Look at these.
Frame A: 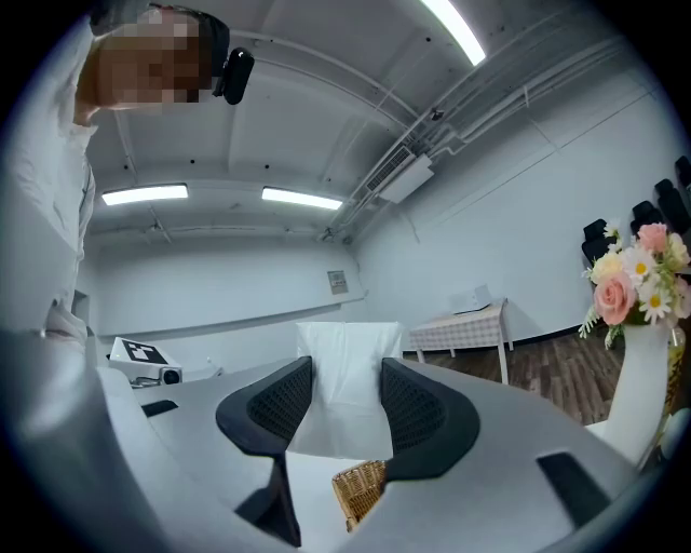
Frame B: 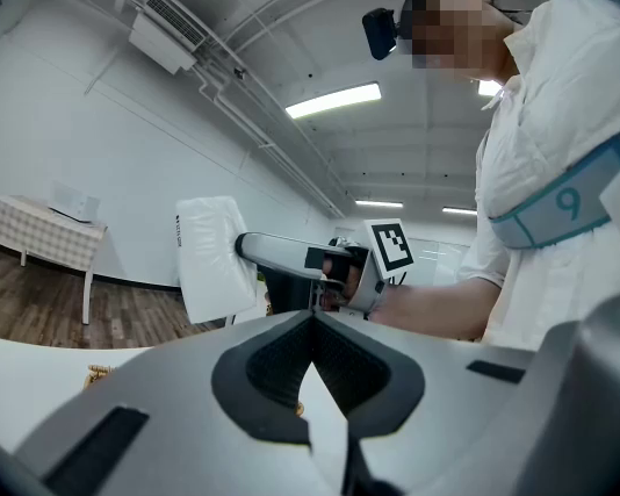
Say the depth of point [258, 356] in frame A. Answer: Approximately 233 centimetres
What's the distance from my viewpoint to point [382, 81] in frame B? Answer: Approximately 170 centimetres
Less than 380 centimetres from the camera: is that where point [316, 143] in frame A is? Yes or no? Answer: Yes
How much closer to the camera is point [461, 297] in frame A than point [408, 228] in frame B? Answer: 287 centimetres
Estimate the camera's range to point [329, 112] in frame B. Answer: Approximately 259 centimetres
